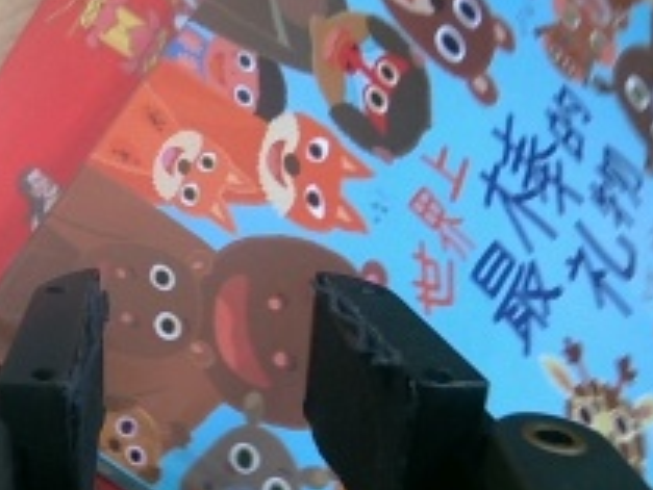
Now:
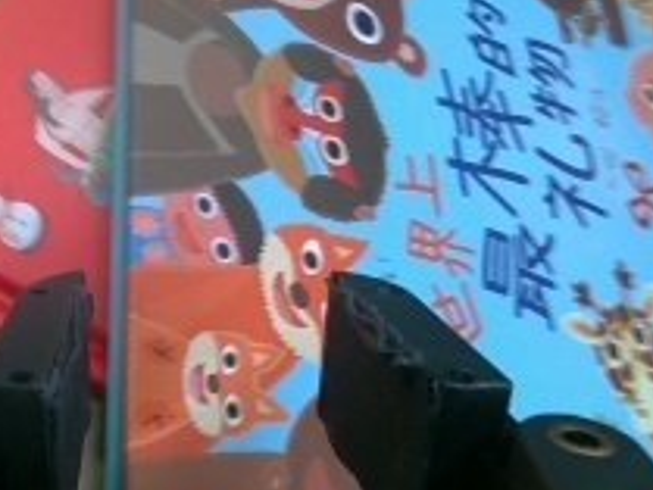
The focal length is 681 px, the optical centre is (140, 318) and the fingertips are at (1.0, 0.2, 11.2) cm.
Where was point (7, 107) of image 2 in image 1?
[2, 209]
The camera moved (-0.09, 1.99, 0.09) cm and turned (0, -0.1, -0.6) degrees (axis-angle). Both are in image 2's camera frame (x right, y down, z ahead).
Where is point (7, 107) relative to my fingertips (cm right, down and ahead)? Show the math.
Same point in image 1: (2, 209)
Lens distortion: small
Corrected for the turn = (2, 209) rotated by (0, 0.1, 0.6) degrees = (4, 208)
Parallax in y = 208 − 107 = 101 px
Pixels from centre = 208 − 318 = -110 px
Depth = (focal length × move down − pixels from centre × move ahead) / parallax = (681 × 1.99 − (-110) × 0.09) / 101 = (1355.19 − (-9.9)) / 101 = 1365.09 / 101 = 13.5 cm
Right of the camera = (x − centre x) × depth / focal length = (7 − 140) × 13.5 / 681 = -2.6 cm
Down from the camera = (y − centre y) × depth / focal length = (107 − 318) × 13.5 / 681 = -4.2 cm
From the fingertips = (right, down, depth) − fingertips = (-2.6, -4.2, 13.5) − (1.0, 0.2, 11.2) = (-3.6, -4.4, 2.3) cm
Between the fingers? no
